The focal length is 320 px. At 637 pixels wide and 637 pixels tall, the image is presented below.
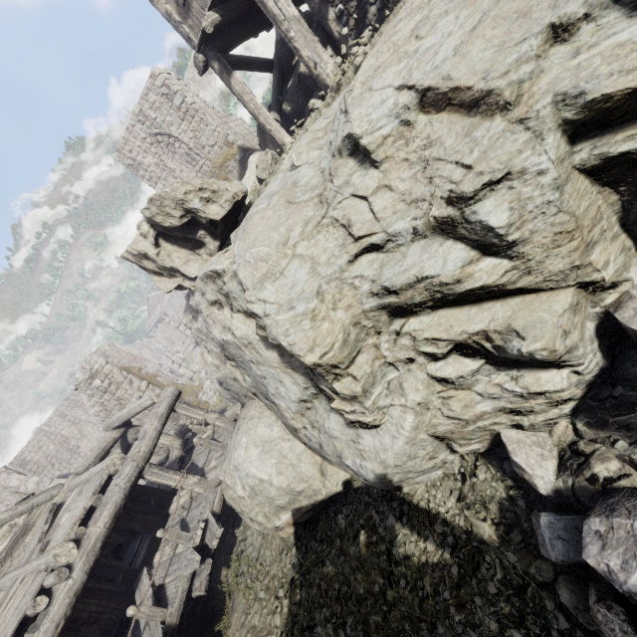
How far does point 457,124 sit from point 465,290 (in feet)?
6.52

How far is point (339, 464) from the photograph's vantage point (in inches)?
258

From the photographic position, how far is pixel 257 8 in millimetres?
9711

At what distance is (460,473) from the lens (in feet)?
18.6

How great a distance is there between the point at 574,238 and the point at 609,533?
10.0 ft

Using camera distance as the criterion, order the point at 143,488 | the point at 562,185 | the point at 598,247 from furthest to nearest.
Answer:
1. the point at 143,488
2. the point at 598,247
3. the point at 562,185

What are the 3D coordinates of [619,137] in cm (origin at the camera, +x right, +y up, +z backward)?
(312, 187, -330)

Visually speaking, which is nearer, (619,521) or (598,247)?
(619,521)

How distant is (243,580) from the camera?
878 centimetres

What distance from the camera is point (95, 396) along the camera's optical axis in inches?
594

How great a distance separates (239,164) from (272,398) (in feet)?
57.1

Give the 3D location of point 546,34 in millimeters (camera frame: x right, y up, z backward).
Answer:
(2341, 2912, -3264)

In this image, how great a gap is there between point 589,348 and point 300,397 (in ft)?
16.1

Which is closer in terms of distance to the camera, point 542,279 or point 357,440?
point 542,279

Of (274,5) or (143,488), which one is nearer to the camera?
(274,5)

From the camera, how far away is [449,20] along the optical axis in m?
4.00

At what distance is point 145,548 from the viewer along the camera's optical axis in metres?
9.45

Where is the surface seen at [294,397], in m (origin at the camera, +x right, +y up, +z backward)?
(-0.53, -1.72, -6.93)

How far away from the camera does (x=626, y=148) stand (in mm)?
3277

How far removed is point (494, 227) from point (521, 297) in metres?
1.12

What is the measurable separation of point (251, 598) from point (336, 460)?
5066mm

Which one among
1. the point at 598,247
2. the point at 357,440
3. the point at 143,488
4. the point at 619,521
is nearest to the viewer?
the point at 619,521

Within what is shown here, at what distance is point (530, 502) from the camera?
4633mm
